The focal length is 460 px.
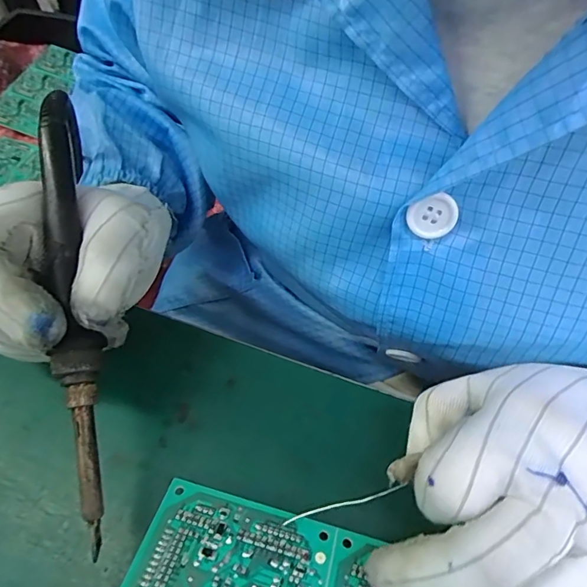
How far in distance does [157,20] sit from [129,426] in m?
0.192

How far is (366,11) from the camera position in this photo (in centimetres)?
16.6

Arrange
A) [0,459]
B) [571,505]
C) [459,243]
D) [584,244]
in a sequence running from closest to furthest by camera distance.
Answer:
[571,505]
[584,244]
[459,243]
[0,459]

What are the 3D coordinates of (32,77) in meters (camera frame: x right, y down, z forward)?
(-0.498, -0.412, 0.869)

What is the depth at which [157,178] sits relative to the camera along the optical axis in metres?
0.289

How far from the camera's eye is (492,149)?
0.511 ft

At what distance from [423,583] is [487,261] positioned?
11.7 centimetres

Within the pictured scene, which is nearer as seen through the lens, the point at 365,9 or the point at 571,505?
the point at 571,505

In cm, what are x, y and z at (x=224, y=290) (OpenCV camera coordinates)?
(-5.9, -0.3, 38.8)

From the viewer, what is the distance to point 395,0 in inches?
6.29

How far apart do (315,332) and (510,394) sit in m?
0.172

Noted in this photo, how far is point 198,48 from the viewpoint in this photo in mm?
205

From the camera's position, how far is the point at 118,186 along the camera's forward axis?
262 millimetres

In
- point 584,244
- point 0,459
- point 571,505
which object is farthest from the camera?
point 0,459

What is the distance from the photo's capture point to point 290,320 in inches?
13.24

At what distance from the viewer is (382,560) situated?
0.164 meters

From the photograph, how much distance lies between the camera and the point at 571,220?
6.39 inches

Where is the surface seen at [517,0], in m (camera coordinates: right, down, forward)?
(0.080, -0.105, 0.163)

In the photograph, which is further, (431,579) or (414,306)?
(414,306)

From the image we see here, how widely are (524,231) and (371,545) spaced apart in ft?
0.459

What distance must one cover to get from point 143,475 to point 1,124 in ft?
2.862

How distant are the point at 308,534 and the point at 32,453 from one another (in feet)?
0.452

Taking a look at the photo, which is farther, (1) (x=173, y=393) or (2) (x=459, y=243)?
(1) (x=173, y=393)
